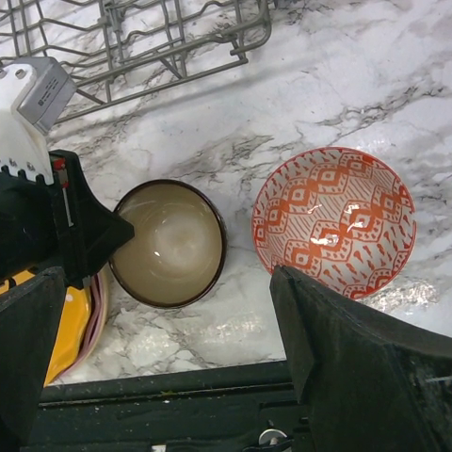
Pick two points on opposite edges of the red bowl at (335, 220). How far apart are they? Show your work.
True size ~ 11.7 cm
Edges: (259, 193), (413, 244)
Size in pixels = sqrt((413 - 259)**2 + (244 - 193)**2) = 162 px
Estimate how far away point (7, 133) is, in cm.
21.8
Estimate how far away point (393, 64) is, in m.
0.313
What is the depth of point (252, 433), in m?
0.361
